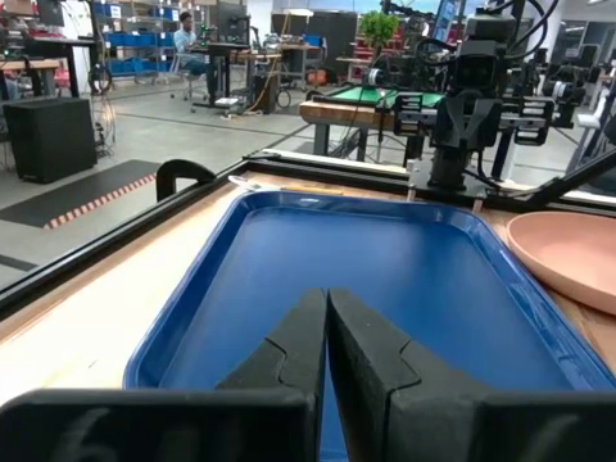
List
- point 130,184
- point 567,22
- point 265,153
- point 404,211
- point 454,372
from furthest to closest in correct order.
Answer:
point 567,22 > point 130,184 > point 265,153 > point 404,211 > point 454,372

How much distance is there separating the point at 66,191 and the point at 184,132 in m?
1.946

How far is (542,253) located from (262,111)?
17.993ft

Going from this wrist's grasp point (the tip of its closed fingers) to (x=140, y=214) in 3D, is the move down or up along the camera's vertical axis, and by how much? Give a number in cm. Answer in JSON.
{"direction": "up", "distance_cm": 4.1}

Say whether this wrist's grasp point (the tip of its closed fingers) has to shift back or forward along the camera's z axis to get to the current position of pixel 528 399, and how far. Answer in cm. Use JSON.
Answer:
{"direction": "back", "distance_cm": 7.4}

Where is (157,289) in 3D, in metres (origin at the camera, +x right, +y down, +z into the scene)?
(-0.155, 0.060, 0.421)

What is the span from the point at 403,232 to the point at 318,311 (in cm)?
51.1

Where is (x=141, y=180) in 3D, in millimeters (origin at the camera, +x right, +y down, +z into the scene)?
(-1335, -406, 3278)

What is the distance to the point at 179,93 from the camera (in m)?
6.319

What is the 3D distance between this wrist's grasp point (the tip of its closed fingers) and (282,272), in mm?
359

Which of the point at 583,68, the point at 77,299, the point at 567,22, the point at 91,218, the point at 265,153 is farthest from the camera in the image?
the point at 567,22

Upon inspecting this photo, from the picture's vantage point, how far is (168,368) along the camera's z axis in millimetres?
319

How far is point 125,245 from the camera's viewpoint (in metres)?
0.499

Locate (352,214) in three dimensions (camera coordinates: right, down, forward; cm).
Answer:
(6.5, -2.4, 62.7)

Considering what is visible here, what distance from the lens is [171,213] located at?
587mm

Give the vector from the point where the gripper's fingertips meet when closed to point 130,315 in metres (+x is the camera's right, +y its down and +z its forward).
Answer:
(-0.171, 0.058, 0.268)

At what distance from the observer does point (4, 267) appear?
200.3 centimetres

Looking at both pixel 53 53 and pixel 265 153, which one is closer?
pixel 265 153

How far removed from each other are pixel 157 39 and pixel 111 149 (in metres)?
2.040

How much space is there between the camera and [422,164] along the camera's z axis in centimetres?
79.8

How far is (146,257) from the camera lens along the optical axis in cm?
47.7

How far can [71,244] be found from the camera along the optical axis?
2.269 meters

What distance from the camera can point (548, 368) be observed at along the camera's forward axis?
349 millimetres

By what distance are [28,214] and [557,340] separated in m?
3.001

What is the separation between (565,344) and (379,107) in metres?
1.455

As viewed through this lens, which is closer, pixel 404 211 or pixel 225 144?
pixel 404 211

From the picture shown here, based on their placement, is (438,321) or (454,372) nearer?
(454,372)
